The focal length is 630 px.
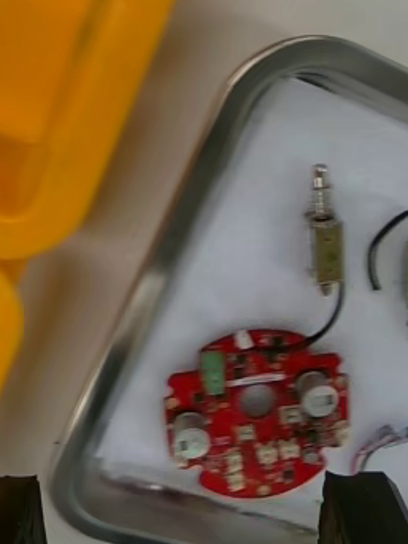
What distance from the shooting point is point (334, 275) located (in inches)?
10.83

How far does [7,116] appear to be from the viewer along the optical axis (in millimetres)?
245

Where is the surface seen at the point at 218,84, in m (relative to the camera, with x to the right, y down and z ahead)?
(0.006, -0.077, 0.251)

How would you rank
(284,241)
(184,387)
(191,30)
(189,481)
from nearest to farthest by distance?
(191,30), (284,241), (184,387), (189,481)

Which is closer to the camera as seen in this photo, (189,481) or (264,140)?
(264,140)

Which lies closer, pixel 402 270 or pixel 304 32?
pixel 304 32

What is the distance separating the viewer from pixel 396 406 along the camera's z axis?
0.338 metres

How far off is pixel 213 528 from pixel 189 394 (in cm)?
8.3

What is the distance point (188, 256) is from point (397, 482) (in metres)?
0.187

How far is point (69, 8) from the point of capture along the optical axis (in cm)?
22.9

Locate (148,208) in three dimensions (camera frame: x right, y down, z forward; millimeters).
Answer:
(-24, -28, 272)

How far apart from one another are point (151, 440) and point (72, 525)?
5.4cm

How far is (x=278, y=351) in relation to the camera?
306mm

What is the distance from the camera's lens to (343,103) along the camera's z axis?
0.258m

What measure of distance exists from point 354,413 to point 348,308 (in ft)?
0.209

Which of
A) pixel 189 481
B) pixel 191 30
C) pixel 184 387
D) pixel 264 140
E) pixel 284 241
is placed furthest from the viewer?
pixel 189 481

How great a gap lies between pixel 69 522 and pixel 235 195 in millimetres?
176

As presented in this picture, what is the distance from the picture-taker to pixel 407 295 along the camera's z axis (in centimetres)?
30.4

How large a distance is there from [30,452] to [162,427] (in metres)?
0.068

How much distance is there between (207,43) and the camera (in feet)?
0.798

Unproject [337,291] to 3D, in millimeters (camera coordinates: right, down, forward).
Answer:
(63, 8, 300)

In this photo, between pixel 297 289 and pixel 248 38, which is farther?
pixel 297 289

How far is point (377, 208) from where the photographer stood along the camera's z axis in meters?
0.283
